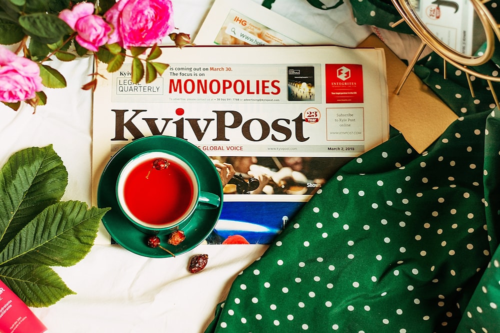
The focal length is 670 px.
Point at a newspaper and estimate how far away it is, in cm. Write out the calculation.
Position in the image: (252, 122)
Endpoints: (94, 124), (386, 120)
Size in pixels = sqrt((386 - 94)**2 + (124 - 120)**2) = 292 px
Physical size ~ 31.8 cm
Depth = focal length * physical size / size in pixels = 670 * 31.8 / 292 = 73.0 cm
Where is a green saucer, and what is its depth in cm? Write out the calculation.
Position in the image: (123, 223)
Endpoints: (104, 225), (215, 168)
Size in pixels = sqrt((215 - 104)**2 + (225 - 168)**2) = 125 px
Physical size ~ 13.1 cm
Depth = focal length * physical size / size in pixels = 670 * 13.1 / 125 = 70.2 cm
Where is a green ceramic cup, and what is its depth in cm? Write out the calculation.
Position in the image: (161, 191)
Endpoints: (117, 181), (218, 205)
Size in pixels = sqrt((218 - 117)**2 + (205 - 181)**2) = 104 px
Physical size ~ 10.5 cm
Depth = focal length * physical size / size in pixels = 670 * 10.5 / 104 = 67.6 cm
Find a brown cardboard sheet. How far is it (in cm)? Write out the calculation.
Position in the image: (412, 103)
Endpoints: (372, 34), (435, 140)
Size in pixels = sqrt((435 - 372)**2 + (140 - 34)**2) = 123 px
Physical size ~ 13.5 cm
Depth = focal length * physical size / size in pixels = 670 * 13.5 / 123 = 73.5 cm
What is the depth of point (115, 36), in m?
0.551
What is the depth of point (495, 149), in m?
0.644
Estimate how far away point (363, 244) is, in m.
0.703
